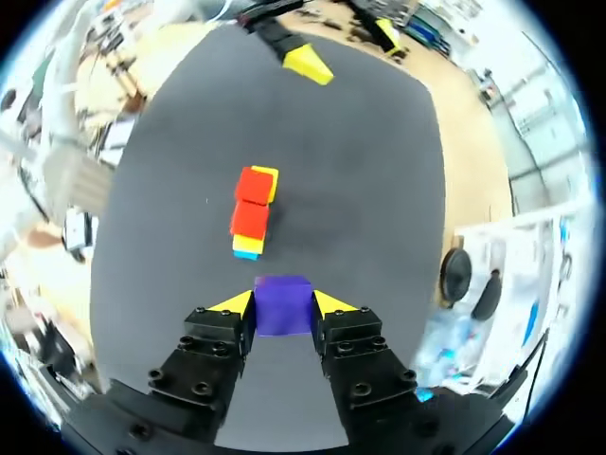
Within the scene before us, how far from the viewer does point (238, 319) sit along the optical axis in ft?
0.252

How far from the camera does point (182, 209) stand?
0.912 feet

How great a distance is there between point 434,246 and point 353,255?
0.627ft

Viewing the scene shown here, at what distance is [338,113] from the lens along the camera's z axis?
337mm

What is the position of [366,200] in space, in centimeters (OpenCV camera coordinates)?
(12.8, -3.5, 31.8)

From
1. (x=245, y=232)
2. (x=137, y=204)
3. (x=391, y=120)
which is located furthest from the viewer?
(x=391, y=120)

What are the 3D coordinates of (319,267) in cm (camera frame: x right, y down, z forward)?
(4.4, 7.0, 29.3)

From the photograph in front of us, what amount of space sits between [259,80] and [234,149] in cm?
17.2

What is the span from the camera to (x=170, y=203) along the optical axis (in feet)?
0.907

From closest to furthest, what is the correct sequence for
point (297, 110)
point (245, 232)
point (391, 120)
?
point (245, 232), point (297, 110), point (391, 120)

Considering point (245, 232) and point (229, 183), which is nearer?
point (245, 232)

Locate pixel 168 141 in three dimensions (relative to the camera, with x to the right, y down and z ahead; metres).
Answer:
(-0.217, -0.141, 0.288)

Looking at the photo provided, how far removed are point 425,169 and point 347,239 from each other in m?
0.248

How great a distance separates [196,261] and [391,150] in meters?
0.399

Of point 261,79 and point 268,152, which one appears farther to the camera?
point 261,79

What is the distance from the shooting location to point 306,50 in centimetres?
11.1

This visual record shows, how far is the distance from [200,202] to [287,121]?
7.85 inches

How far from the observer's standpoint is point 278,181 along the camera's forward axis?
0.303 m

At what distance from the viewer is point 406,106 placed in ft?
1.214

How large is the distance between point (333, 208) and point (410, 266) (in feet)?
0.605

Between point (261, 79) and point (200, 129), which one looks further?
point (261, 79)

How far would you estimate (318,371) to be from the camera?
0.266 m

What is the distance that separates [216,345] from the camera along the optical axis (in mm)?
67
